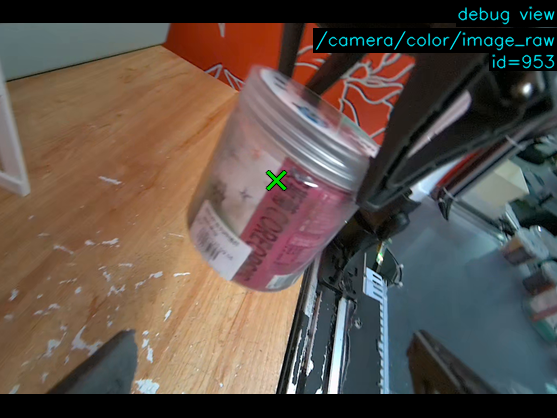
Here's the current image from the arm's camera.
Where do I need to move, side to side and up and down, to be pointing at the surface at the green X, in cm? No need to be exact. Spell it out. Right by zero centimetres, then up by four centimetres.
